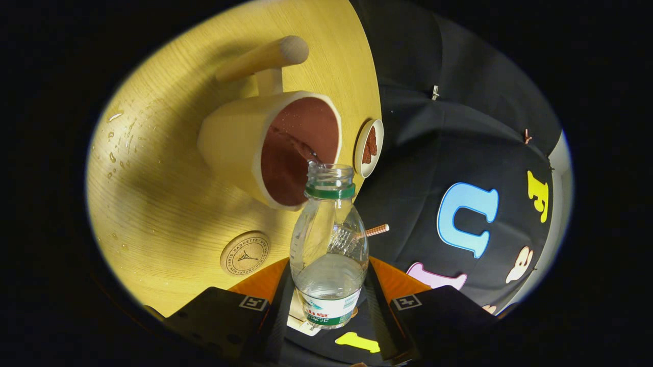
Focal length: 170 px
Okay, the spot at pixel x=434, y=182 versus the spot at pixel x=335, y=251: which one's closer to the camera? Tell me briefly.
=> The spot at pixel x=335, y=251 is closer to the camera.
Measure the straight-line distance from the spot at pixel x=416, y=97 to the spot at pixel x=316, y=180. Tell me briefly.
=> I'd say 982 mm.
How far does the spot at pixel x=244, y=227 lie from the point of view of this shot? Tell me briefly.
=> Looks like 197 mm.
